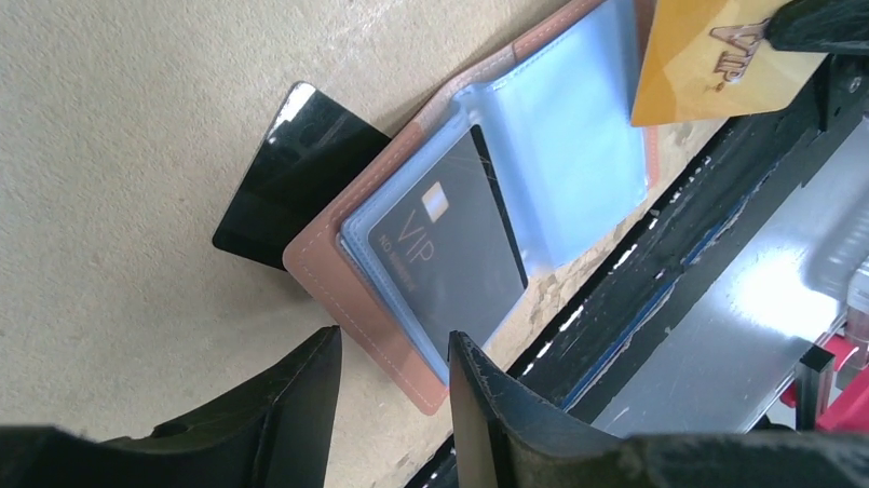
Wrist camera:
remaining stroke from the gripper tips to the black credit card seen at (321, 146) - 3.6 centimeters
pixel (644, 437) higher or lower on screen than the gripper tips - lower
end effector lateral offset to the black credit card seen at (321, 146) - 2.1 centimeters to the left
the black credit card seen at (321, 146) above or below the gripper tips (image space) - above
